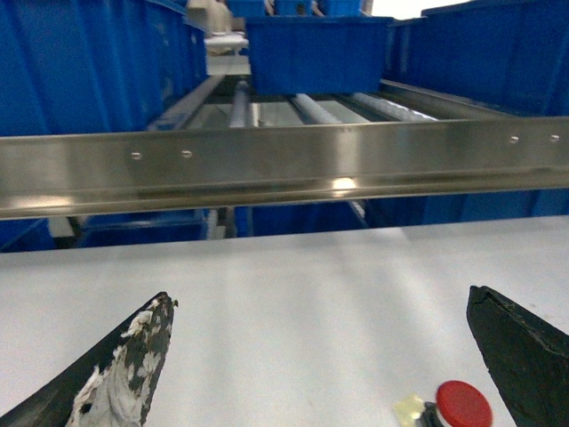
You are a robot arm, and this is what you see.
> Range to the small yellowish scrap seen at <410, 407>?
32 centimeters
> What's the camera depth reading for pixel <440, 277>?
47 centimeters
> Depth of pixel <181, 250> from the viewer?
51 centimeters
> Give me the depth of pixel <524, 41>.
52 centimeters
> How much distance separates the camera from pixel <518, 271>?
48 centimeters
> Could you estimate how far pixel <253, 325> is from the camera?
40 centimeters
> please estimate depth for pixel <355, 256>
50 centimeters
